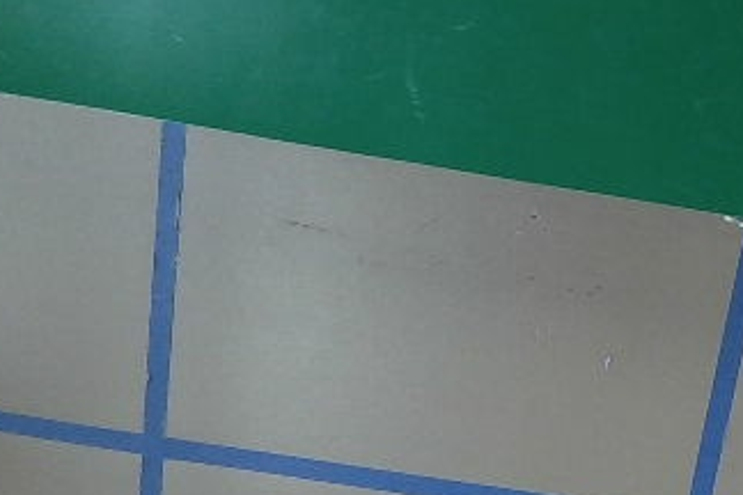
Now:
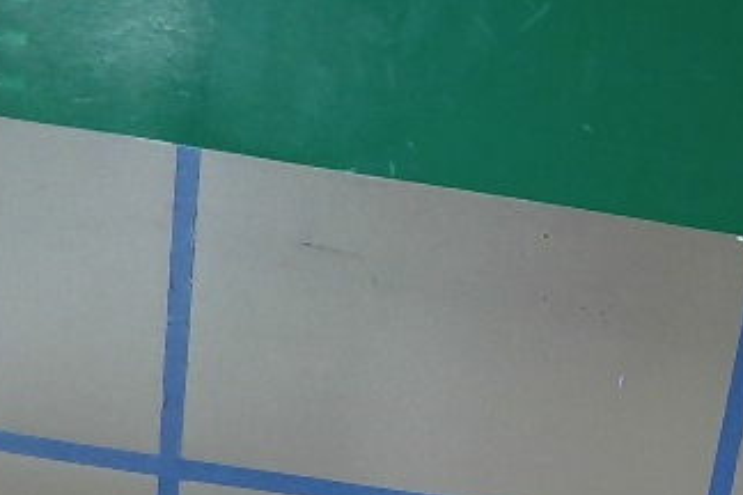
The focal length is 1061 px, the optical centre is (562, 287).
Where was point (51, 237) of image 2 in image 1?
[34, 213]
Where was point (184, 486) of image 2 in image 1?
[168, 466]
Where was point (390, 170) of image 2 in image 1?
[378, 147]
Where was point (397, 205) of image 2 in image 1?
[384, 184]
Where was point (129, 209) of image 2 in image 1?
[113, 186]
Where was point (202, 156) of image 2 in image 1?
[188, 133]
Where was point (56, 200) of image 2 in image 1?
[39, 176]
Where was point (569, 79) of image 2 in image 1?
[558, 56]
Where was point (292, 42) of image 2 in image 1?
[279, 16]
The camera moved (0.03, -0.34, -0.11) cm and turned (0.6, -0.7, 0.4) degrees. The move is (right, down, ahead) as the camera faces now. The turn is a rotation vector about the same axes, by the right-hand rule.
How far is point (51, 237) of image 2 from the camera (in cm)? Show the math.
In image 1: (34, 213)
Lens distortion: small
Without the rotation = (34, 213) rotated by (-0.6, 0.7, -0.4) degrees = (50, 228)
Disparity in y = 228 - 237 = -9 px, too small to triangulate
Depth by eye: about 44.4 cm
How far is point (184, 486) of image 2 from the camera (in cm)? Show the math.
In image 1: (168, 466)
Lens distortion: small
Without the rotation = (168, 466) rotated by (-0.6, 0.7, -0.4) degrees = (183, 479)
Disparity in y = 479 - 486 = -7 px, too small to triangulate
Depth by eye: about 47.0 cm
